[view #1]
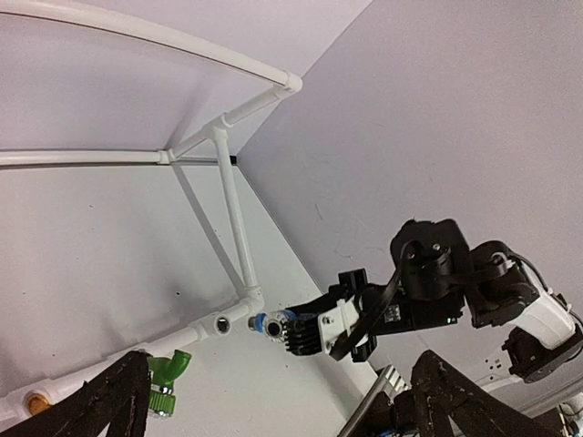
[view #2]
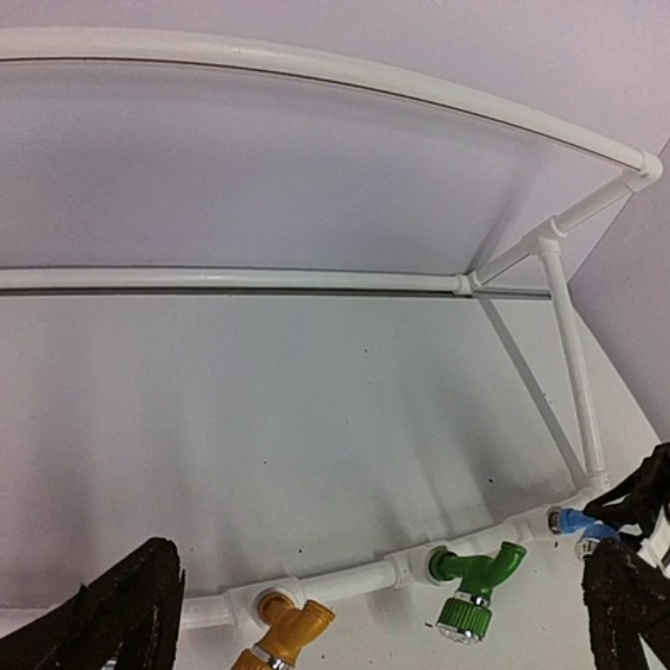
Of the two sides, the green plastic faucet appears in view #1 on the left.
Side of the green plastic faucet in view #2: right.
